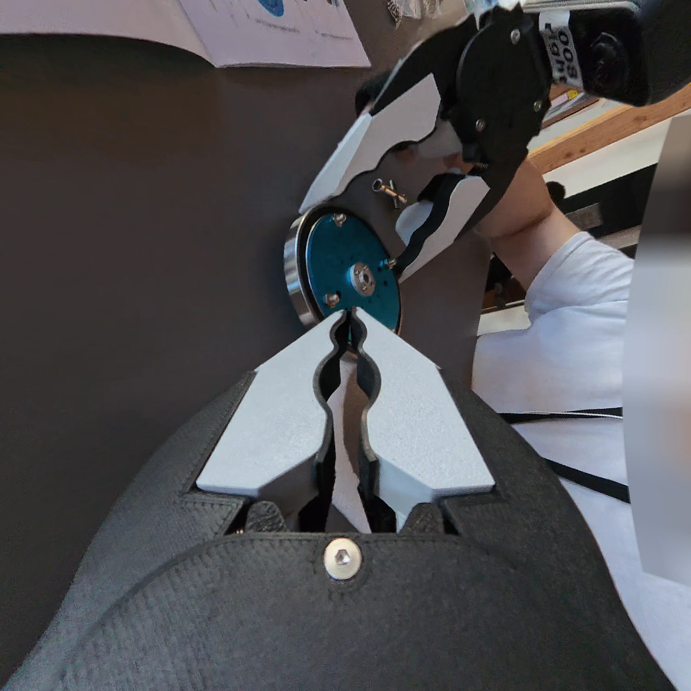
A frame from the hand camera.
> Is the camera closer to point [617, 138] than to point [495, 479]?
no
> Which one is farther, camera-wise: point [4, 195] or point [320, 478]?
Point [4, 195] is further away.
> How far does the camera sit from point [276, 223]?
Somewhere near 176 mm.
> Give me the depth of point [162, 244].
The depth is 128 mm.
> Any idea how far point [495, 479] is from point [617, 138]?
Just about 3142 mm.
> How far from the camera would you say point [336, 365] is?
It's roughly 107 mm from the lens.
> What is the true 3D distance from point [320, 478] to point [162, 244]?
roughly 113 mm
